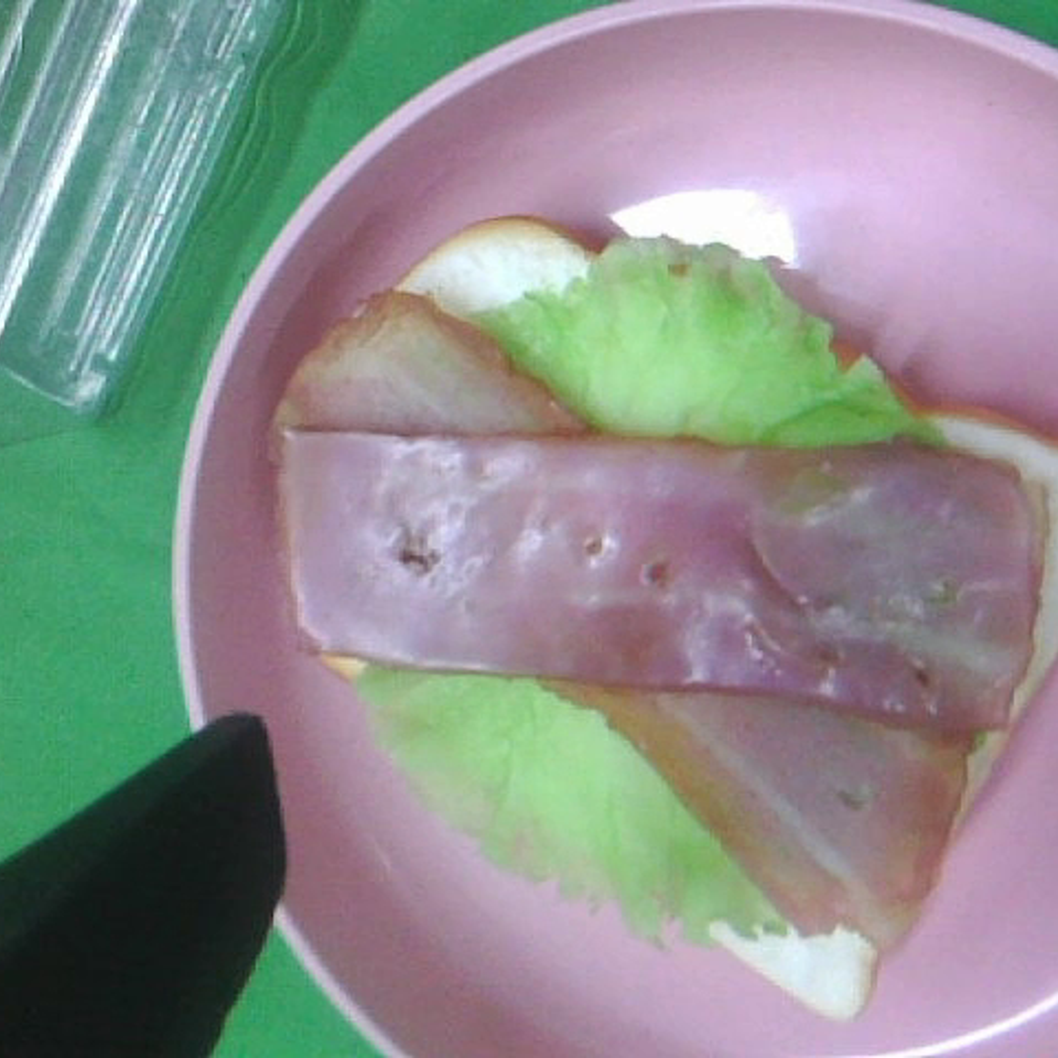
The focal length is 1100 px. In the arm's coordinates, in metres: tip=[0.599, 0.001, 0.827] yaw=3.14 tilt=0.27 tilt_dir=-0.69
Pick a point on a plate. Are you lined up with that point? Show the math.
Plate: at (999, 221)
Spot straight below the gripper: (744, 607)
Error right in the image ≈ 0.038 m
Error up in the image ≈ 0.062 m
Image right, in the arm's axes = (cos(yaw), sin(yaw)) = (cos(3.14), sin(3.14)) = (-1.000, 0.002)
Image up, in the arm's axes = (-sin(yaw), cos(yaw)) = (-0.002, -1.000)
Move = error right * image right + error up * image up = 0.038 * (-1.000, 0.002) + 0.062 * (-0.002, -1.000) = (-0.038, -0.062) m
Goal = tip + move = (0.599, 0.001) + (-0.038, -0.062) = (0.561, -0.061) m
Distance to move = sqrt((-0.038)^2 + (-0.062)^2) = 0.073 m
Lined up (within 0.02 m)? 0.073 >= 0.02, so no
